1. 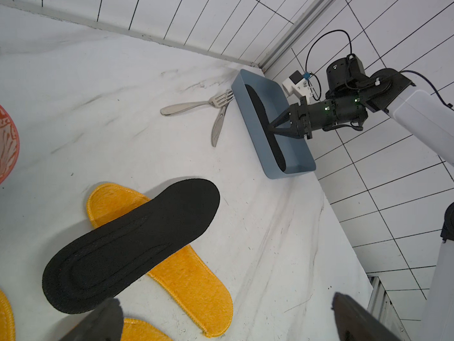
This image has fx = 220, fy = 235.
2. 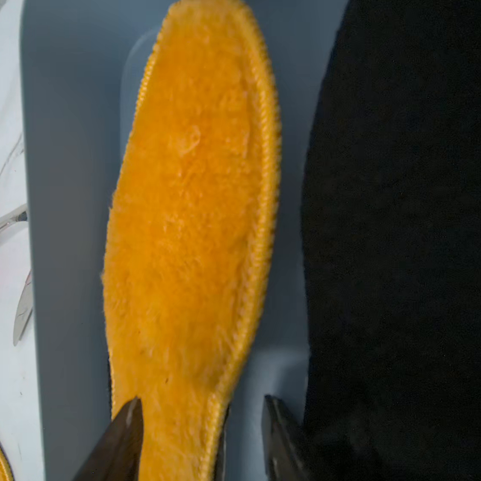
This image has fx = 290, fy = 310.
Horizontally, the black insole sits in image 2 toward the right.
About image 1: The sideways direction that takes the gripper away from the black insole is right.
